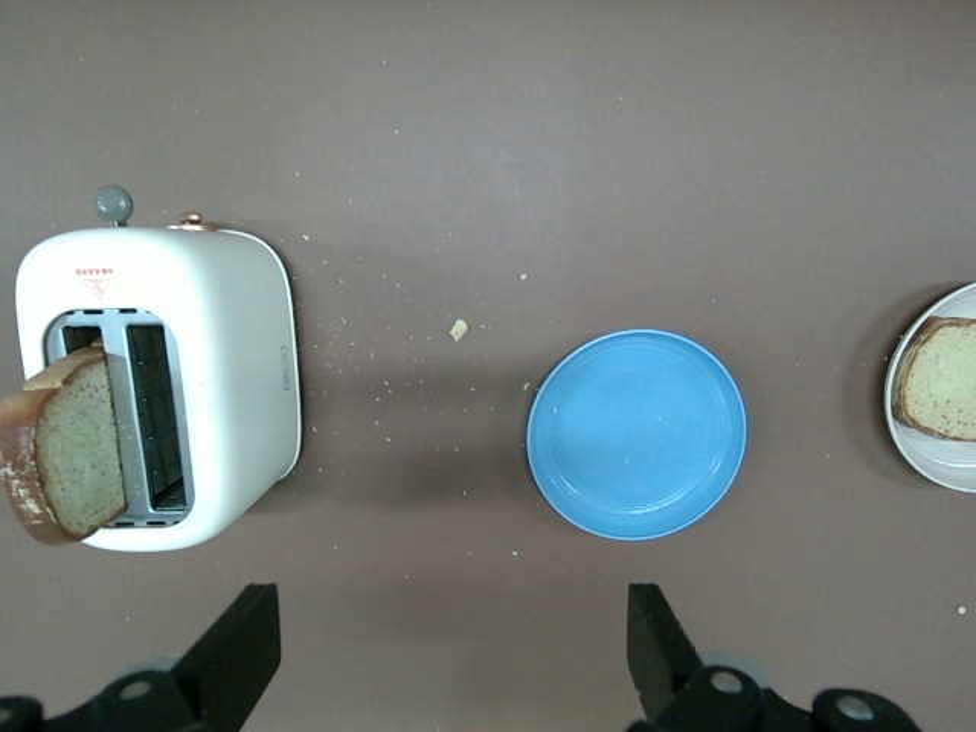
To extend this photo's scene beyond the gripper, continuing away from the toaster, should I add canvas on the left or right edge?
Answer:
right
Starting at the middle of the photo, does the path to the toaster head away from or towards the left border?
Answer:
towards
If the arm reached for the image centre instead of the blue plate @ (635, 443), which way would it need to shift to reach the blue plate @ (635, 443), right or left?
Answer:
right
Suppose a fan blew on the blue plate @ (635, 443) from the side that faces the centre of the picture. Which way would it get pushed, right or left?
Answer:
right
